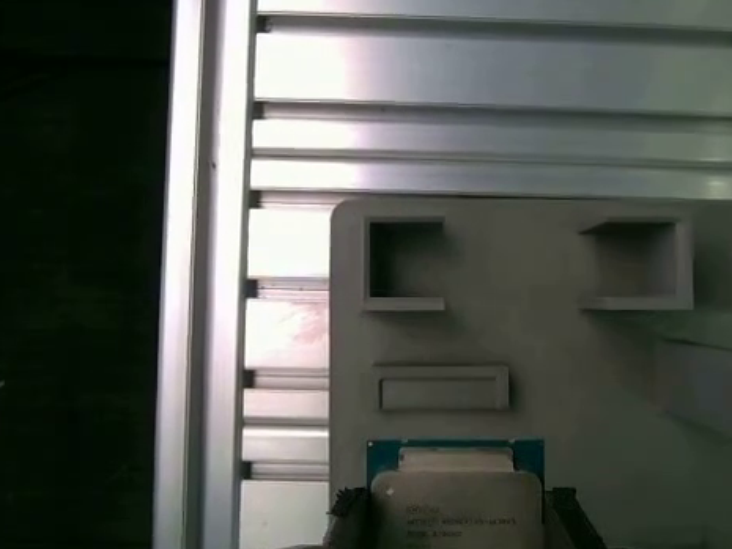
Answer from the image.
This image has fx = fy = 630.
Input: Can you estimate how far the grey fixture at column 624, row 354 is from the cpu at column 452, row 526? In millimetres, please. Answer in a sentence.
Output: The Euclidean distance from the cpu at column 452, row 526 to the grey fixture at column 624, row 354 measures 146 mm.
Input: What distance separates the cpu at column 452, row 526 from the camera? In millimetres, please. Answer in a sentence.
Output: The camera is separated from the cpu at column 452, row 526 by 151 mm.
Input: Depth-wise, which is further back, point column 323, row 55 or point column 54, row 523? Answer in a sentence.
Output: In this photo, of point column 323, row 55 and point column 54, row 523, the more distant one is point column 54, row 523.
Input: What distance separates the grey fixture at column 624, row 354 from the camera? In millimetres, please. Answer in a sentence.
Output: From the viewpoint of this photo, the grey fixture at column 624, row 354 is 262 mm away.
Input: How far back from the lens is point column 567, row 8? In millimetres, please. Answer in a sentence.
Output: Looking through the camera, point column 567, row 8 is about 273 mm away.
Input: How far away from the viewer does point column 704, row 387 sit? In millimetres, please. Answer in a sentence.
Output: Along the camera's viewing axis, point column 704, row 387 is 221 mm out.
